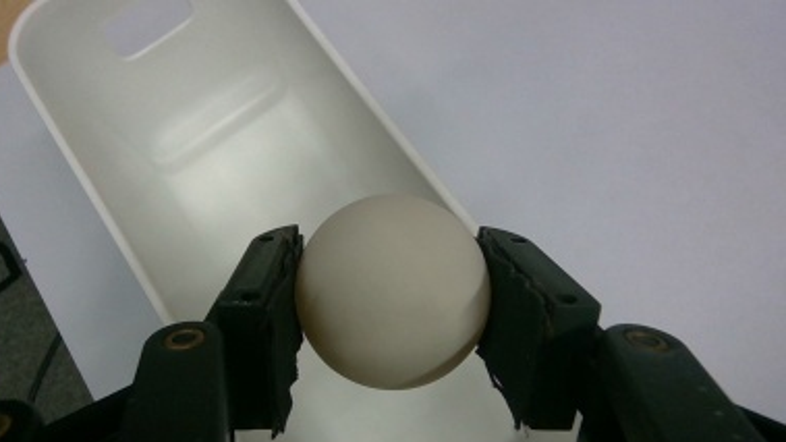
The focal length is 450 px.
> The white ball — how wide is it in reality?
about 3.8 centimetres
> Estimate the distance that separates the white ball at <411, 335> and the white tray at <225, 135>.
about 20.7 centimetres
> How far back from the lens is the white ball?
about 7.9 centimetres
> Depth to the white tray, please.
about 25.3 centimetres
